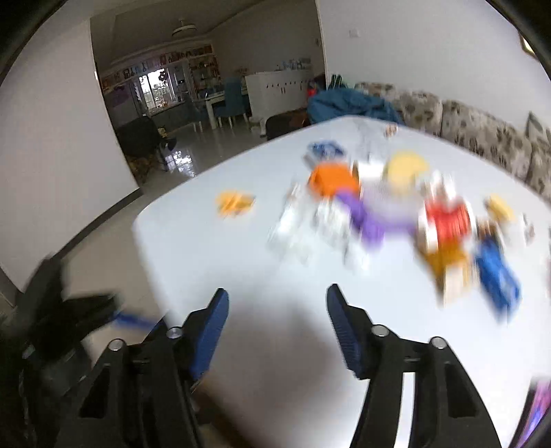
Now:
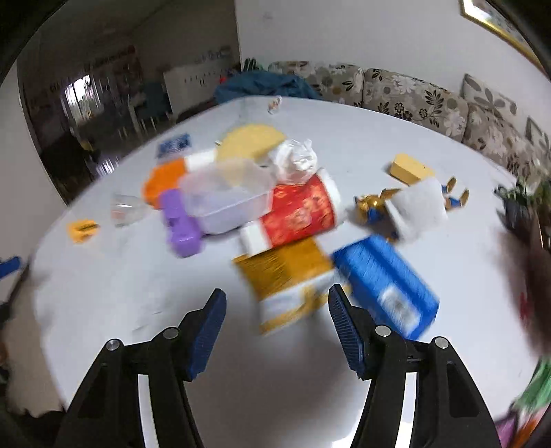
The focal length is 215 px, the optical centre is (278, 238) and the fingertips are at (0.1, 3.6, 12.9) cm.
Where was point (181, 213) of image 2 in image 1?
[368, 213]
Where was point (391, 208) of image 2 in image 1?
[499, 234]
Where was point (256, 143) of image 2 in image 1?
[414, 168]
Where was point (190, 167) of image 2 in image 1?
[359, 175]
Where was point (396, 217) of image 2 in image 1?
[501, 240]
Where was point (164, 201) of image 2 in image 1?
[346, 197]
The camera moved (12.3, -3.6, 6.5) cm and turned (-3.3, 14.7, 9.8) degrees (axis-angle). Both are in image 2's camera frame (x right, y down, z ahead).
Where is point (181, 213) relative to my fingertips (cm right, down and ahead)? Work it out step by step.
In image 1: (368, 213)
Lens distortion: too large to triangulate
Depth by eye ≈ 17.9 cm
Right of the camera ≈ -8.8 cm
Down from the camera ≈ -2.3 cm
From the fingertips = (right, down, depth) - fingertips = (-8.8, -2.3, 17.9) - (0.1, 3.6, 12.9) = (-8.9, -5.9, 5.0) cm
Between the fingers? no
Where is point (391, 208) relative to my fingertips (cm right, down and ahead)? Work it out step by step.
In image 1: (499, 234)
Lens distortion: too large to triangulate
Depth by eye ≈ 14.8 cm
Right of the camera ≈ 8.7 cm
Down from the camera ≈ -2.3 cm
From the fingertips = (right, down, depth) - fingertips = (8.7, -2.3, 14.8) - (0.1, 3.6, 12.9) = (8.6, -5.9, 1.9) cm
Between the fingers? no
